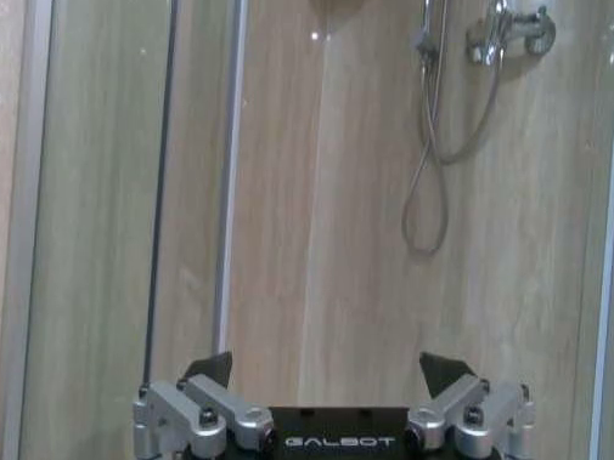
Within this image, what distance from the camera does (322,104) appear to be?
1.33m

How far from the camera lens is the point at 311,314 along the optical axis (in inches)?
51.04

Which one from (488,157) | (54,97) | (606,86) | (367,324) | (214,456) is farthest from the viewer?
(367,324)

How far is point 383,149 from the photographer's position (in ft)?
3.91

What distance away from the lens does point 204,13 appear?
95.8 cm

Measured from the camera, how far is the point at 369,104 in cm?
123.1

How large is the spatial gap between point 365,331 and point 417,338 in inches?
6.25

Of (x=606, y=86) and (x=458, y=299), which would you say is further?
(x=458, y=299)

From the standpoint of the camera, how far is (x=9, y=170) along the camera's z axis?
65.5 cm

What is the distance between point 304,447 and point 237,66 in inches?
15.13

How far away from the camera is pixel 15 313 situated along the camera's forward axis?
648 mm

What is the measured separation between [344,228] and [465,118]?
420 millimetres

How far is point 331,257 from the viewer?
1.27 meters

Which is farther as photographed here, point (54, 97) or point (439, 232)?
point (439, 232)

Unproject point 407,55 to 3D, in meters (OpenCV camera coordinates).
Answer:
(0.297, -0.384, 1.163)

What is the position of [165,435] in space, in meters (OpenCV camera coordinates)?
(-0.053, 0.058, 0.148)

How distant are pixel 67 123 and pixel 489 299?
0.97 meters

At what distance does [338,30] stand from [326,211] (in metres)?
0.45

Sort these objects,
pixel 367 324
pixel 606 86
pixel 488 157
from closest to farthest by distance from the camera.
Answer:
pixel 606 86, pixel 488 157, pixel 367 324

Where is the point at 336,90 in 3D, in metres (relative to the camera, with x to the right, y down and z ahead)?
(0.098, -0.344, 1.307)

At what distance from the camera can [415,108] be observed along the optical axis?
3.735 ft

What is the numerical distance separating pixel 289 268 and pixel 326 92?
18.00 inches

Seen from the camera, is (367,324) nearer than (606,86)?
No
